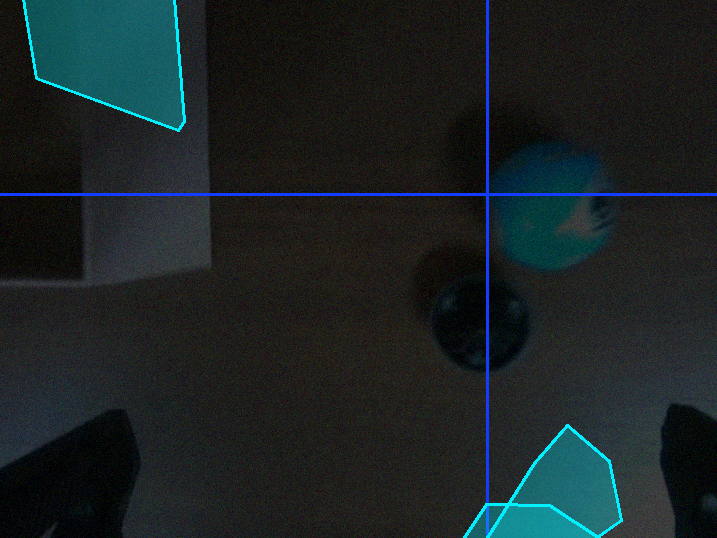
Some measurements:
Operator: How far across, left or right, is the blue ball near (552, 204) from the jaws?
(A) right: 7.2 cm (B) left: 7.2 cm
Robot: (A) right: 7.2 cm
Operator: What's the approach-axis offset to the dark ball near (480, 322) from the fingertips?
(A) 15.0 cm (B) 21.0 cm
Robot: (A) 15.0 cm
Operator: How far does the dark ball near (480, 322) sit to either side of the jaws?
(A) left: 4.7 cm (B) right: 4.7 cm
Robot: (B) right: 4.7 cm
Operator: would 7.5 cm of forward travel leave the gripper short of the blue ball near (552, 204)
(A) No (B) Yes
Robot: (B) Yes
